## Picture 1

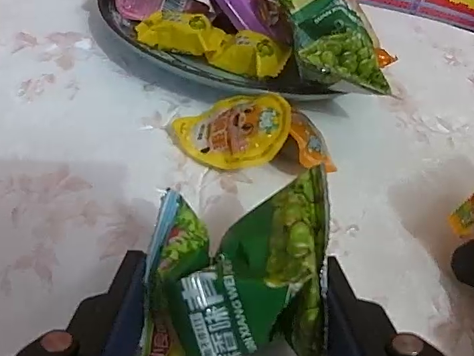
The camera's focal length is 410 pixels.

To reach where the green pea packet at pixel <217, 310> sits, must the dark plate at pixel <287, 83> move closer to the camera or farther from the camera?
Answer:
Closer
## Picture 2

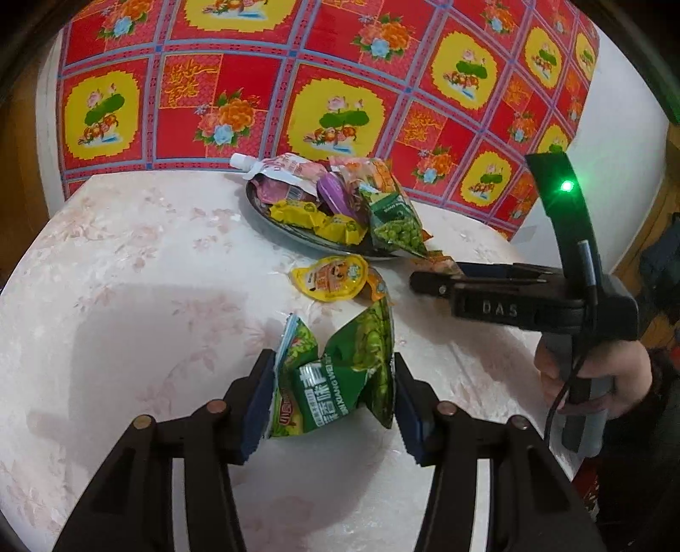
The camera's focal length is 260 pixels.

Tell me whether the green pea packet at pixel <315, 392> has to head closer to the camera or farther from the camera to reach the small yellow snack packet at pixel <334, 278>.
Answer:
Farther
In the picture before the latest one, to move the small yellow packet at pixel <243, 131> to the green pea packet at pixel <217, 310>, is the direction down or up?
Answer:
Down
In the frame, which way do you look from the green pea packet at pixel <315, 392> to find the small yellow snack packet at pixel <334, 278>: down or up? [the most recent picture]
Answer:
Up
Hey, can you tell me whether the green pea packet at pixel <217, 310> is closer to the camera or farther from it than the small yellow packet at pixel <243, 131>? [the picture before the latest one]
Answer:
Closer
